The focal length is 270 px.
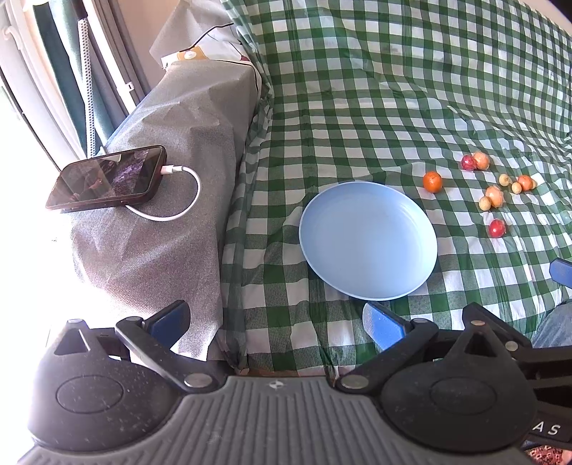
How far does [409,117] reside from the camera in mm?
538

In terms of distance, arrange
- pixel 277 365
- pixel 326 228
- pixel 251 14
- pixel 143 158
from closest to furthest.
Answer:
pixel 143 158, pixel 277 365, pixel 326 228, pixel 251 14

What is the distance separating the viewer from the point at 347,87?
56.8cm

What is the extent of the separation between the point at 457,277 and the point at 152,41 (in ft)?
3.66

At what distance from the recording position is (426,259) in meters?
0.33

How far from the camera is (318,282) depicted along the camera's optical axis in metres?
0.34

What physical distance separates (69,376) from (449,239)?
448mm

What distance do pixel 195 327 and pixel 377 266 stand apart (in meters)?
0.24

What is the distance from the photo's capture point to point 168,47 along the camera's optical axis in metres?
0.52

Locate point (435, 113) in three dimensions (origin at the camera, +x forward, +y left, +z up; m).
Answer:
(0.521, -0.388, 0.307)

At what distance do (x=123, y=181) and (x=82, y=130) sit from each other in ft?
2.35

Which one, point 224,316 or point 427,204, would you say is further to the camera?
point 427,204

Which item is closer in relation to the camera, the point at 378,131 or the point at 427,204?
the point at 427,204

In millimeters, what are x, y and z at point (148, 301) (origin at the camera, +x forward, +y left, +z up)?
(208, 113, -56)

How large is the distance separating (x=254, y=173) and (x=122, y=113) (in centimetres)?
60.6

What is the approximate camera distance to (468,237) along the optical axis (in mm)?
352

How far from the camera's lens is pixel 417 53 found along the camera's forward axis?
49.5cm

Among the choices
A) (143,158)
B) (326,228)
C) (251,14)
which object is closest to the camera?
(143,158)

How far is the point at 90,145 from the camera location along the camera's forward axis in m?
0.55

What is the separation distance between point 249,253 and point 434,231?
0.27 meters

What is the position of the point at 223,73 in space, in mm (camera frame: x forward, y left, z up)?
(413, 100, 302)

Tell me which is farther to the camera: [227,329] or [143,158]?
[227,329]

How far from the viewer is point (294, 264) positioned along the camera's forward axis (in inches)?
14.01
